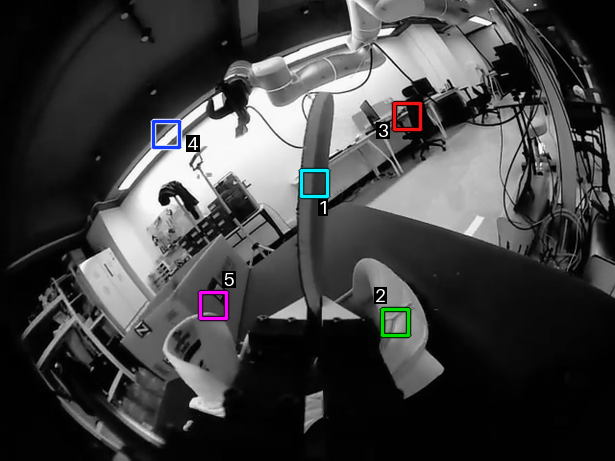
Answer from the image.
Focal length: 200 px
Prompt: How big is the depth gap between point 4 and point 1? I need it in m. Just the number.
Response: 2.05

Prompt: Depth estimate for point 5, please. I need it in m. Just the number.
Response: 0.34

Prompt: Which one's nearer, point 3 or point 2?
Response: point 2

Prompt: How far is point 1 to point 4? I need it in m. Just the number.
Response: 3.24

